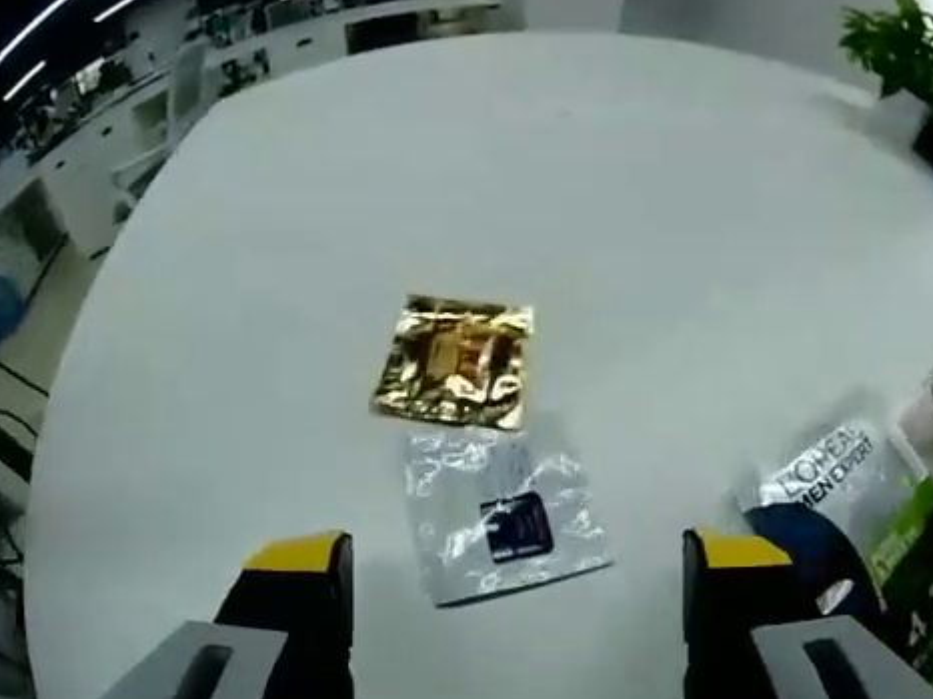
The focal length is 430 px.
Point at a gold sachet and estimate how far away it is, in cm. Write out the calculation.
Location: (453, 357)
Endpoints: (389, 355), (524, 370)
Size in the image = √((524 − 389)² + (370 − 355)²) = 136 px
Physical size ≈ 6.1 cm
Depth = focal length × physical size ÷ size in the image = 430 × 6.1 ÷ 136 = 19.3 cm
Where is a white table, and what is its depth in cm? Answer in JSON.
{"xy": [627, 163], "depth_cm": 30.0}
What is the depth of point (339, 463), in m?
0.153
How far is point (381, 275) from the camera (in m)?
0.219
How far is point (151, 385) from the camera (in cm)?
17.5
